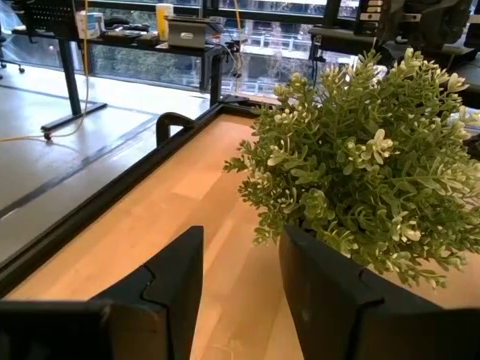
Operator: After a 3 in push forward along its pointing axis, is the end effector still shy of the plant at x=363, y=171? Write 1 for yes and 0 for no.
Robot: 1
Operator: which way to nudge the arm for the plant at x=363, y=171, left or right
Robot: Right.
